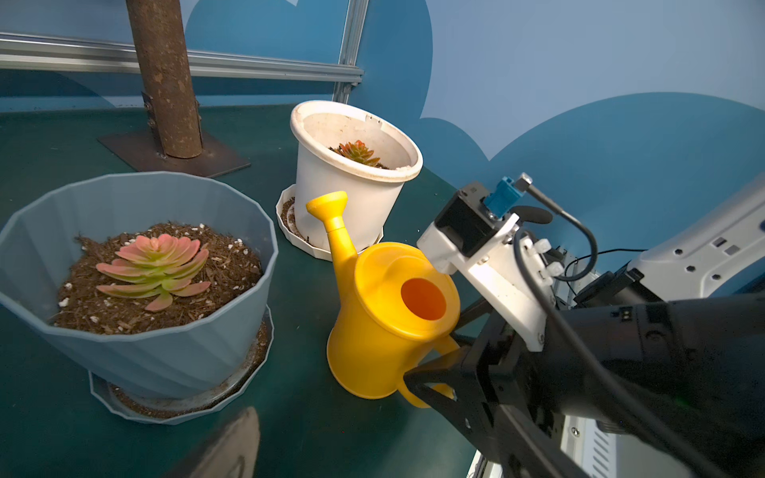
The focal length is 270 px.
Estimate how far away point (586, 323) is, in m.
0.154
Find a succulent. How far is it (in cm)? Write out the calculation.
Position in the image: (160, 264)
Edges: (151, 238), (154, 311)
Size in pixels = √((154 - 151)² + (311 - 238)²) = 73 px
True size ≈ 4.6 cm
Depth = focal length × true size / size in pixels = 270 × 4.6 / 73 = 17.0 cm
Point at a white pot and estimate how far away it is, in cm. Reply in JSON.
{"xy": [328, 123], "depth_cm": 36.8}
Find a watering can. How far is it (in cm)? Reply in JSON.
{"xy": [399, 301], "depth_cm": 20.4}
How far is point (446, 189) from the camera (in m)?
0.639
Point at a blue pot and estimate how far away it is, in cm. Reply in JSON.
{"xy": [173, 362], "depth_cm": 15.3}
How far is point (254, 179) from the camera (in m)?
0.427
